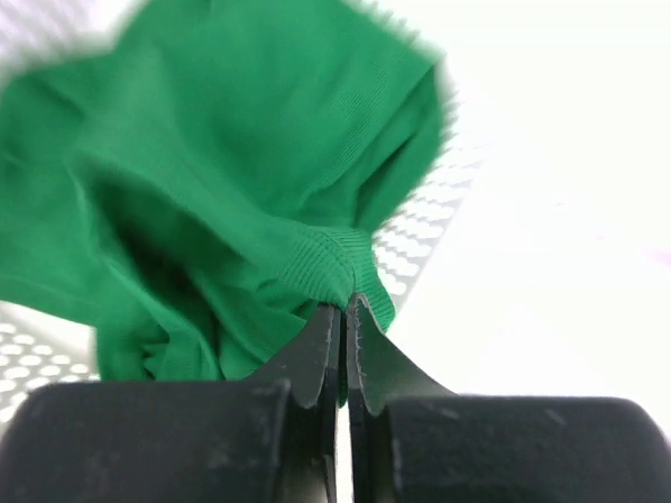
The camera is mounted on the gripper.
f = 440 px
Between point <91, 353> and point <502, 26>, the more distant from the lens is point <502, 26>.
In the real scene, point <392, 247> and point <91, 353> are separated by 21.1 centimeters, point to point.
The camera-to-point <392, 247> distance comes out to 32.1 centimeters.
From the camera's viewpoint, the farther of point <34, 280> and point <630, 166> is point <630, 166>.
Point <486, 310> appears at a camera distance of 34.3 centimeters.
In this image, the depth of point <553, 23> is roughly 32.8 centimeters.
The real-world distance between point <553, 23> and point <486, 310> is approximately 22.7 centimeters.
